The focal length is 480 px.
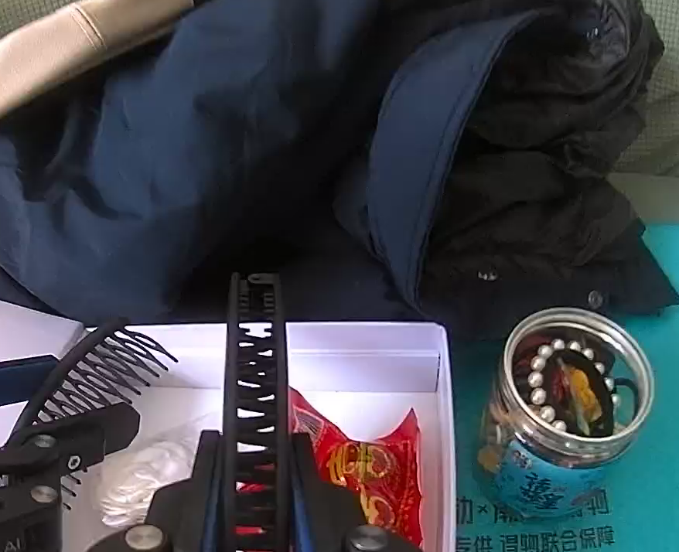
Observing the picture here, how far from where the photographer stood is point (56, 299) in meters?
0.256

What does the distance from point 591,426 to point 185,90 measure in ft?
0.835

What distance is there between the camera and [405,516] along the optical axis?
0.635 ft

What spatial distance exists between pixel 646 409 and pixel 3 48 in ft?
1.252

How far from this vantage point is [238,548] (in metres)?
0.084

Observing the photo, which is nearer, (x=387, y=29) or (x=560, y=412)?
(x=560, y=412)

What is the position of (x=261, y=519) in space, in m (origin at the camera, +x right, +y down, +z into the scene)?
(-0.015, 0.051, 0.089)

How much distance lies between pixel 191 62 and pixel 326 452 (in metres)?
0.211

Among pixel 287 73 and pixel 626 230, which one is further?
pixel 626 230

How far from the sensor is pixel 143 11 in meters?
0.251

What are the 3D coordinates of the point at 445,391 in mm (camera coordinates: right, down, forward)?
(55, 57, 232)

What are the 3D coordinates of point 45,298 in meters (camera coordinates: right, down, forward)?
(-0.183, 0.011, 0.257)

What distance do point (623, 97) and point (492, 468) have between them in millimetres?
265

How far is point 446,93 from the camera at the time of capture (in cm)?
21.7

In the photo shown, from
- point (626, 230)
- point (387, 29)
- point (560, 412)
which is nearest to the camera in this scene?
point (560, 412)

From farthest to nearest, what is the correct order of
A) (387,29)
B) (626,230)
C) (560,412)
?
(626,230)
(387,29)
(560,412)

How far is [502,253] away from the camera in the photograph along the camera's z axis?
0.286m

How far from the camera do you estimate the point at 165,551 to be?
65 millimetres

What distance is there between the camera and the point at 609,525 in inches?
7.98

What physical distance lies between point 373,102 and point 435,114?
4.8 cm

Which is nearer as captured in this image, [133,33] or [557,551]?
[557,551]

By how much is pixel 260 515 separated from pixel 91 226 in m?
0.191

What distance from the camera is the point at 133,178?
226 mm
